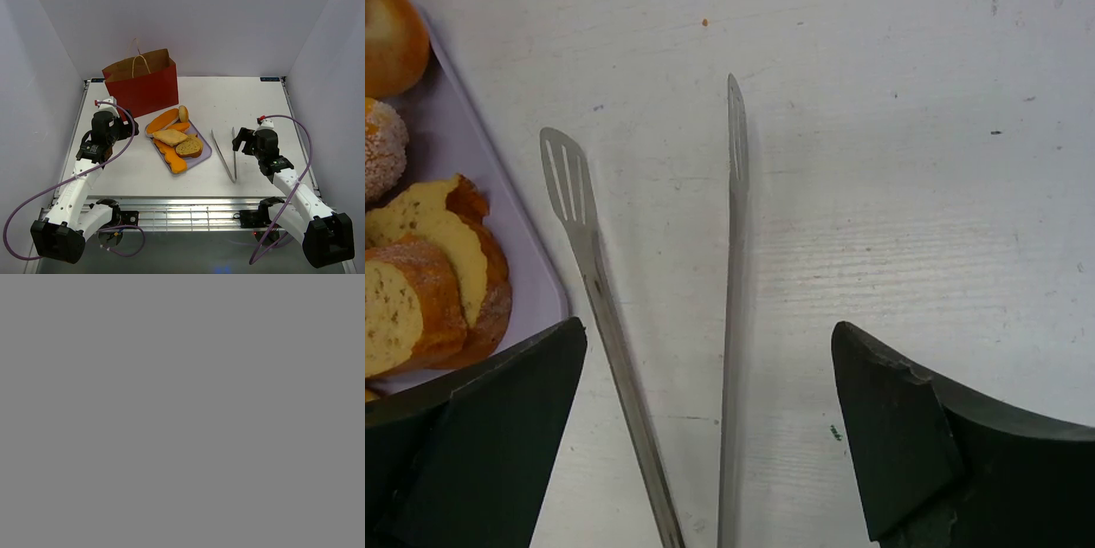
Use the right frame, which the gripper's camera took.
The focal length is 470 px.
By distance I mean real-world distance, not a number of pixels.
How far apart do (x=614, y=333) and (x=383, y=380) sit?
165mm

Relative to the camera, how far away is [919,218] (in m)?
0.229

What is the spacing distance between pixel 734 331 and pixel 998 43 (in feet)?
0.642

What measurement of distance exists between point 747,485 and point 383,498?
0.651ft

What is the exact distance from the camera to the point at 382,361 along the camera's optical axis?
0.247m

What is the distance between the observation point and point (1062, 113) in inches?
8.56

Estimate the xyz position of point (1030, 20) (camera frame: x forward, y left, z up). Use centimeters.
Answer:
(22.6, -14.6, 12.3)

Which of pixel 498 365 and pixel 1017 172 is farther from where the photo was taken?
pixel 1017 172

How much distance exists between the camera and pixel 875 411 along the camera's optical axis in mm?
109

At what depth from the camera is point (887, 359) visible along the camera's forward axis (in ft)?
0.360

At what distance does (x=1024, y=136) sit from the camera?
0.220 meters

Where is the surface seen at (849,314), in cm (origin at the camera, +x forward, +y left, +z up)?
(23.3, -6.0, -2.0)

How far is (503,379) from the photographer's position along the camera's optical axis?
9.7 cm

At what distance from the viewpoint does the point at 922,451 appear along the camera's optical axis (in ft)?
0.272

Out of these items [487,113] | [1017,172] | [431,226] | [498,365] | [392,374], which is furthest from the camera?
[487,113]

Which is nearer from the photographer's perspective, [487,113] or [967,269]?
[967,269]

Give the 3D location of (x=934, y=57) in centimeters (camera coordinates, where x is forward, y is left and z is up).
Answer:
(23.6, -10.4, 11.0)

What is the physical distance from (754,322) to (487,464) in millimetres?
167

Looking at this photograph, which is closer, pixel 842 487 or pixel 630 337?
pixel 842 487

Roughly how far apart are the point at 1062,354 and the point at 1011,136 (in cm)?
10.4

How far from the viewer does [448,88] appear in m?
0.321

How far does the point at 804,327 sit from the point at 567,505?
17.2 cm

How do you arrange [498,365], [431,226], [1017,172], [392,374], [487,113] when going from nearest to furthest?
[498,365] < [1017,172] < [392,374] < [431,226] < [487,113]
